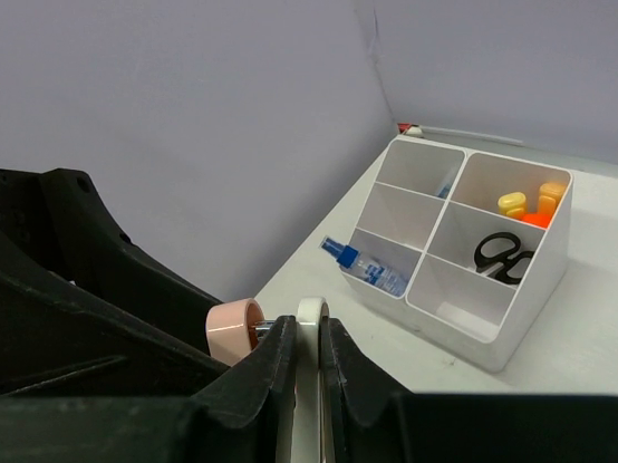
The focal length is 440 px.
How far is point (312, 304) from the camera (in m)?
0.15
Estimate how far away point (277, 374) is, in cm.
9.5
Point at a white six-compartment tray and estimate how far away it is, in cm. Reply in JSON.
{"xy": [512, 335], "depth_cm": 39.6}
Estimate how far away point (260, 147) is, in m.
0.59
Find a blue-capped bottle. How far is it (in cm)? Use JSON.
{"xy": [361, 262], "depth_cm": 48.4}
